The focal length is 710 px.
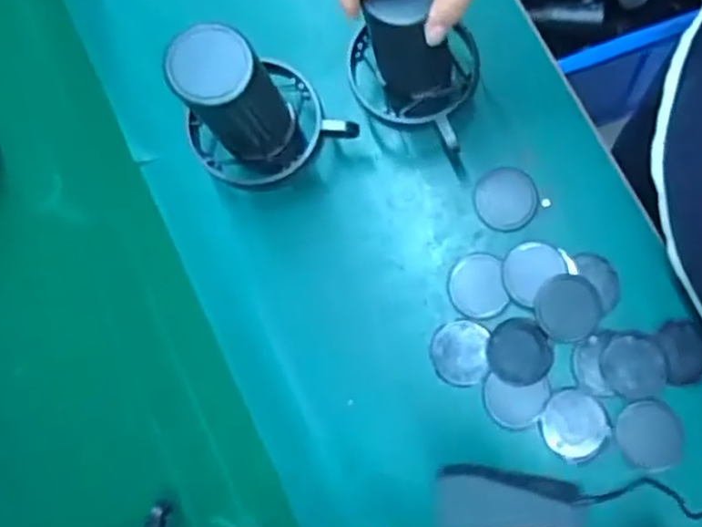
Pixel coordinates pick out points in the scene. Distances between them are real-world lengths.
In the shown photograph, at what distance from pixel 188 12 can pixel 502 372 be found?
41.5 cm

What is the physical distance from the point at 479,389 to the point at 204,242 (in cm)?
24.8

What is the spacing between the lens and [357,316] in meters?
0.58

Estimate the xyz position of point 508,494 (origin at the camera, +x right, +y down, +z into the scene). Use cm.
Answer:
(7.7, 11.0, 34.3)

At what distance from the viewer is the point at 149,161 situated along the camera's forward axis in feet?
2.08

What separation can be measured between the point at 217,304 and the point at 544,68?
33.2 cm

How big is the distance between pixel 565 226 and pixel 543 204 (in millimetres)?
26

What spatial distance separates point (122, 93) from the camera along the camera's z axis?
63.9cm

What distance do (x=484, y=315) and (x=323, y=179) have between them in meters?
0.17

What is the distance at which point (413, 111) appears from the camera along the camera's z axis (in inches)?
21.04

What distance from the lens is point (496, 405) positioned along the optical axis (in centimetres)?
54.0

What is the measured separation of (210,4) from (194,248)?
21.9 centimetres

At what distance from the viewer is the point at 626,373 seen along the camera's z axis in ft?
1.73

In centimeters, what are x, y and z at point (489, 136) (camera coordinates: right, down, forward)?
(11.7, -10.7, 58.4)

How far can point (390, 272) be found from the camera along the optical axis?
22.83 inches

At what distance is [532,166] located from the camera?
0.57 m

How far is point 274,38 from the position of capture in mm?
631

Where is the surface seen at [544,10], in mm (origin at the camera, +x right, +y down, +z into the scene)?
(288, -379, 1004)
